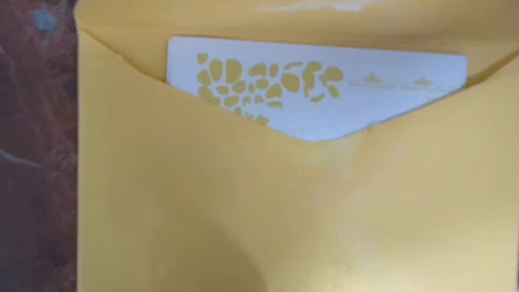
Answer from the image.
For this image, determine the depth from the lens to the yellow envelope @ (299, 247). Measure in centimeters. 10.1 cm
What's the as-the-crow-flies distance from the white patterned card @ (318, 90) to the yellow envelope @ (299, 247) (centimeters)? 3.5 cm
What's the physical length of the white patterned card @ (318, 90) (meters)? 0.063 m
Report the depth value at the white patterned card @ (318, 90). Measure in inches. 3.9 in
